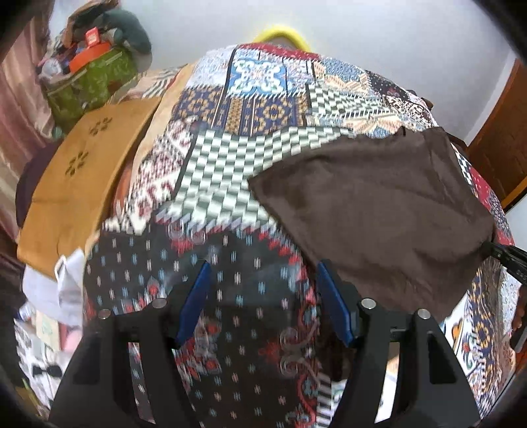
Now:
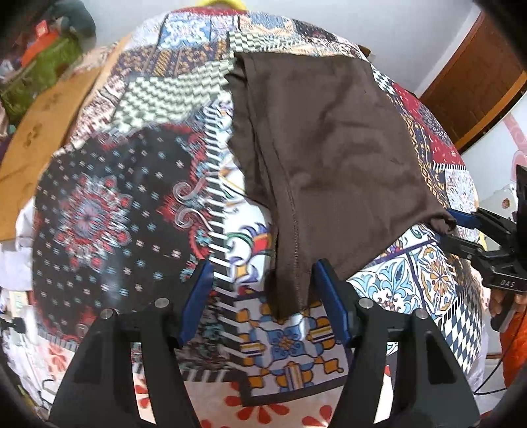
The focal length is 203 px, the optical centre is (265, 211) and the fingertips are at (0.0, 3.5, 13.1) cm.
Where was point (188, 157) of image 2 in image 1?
[295, 299]
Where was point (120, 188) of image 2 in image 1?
[204, 311]
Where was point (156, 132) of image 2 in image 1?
[248, 244]
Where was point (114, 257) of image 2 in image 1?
[202, 384]
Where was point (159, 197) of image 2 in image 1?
[260, 338]
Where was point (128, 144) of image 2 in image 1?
[208, 245]
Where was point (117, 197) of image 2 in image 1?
[201, 321]
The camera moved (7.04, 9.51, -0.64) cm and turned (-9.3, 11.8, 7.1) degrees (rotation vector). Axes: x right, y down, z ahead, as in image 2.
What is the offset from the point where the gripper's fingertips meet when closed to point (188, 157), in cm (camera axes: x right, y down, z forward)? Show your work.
Match in image 1: (295, 299)
Lens distortion: too large to triangulate
Depth ≈ 17.5 cm
Right of the camera ≈ -7.2 cm
Down from the camera ≈ -5.1 cm
Offset = (right, down, depth) - fingertips = (-7.2, -5.1, 17.5) - (0.0, 3.5, 13.1) = (-7.2, -8.6, 4.4) cm
Would closing now pinch that exact spot? no
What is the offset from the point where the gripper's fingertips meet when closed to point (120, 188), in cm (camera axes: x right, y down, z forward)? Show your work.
Match in image 1: (204, 311)
Lens distortion: too large to triangulate
Depth ≈ 16.7 cm
Right of the camera ≈ -14.8 cm
Down from the camera ≈ -2.4 cm
Offset = (right, down, depth) - fingertips = (-14.8, -2.4, 16.7) - (0.0, 3.5, 13.1) = (-14.8, -5.9, 3.6) cm
Would closing now pinch that exact spot? no
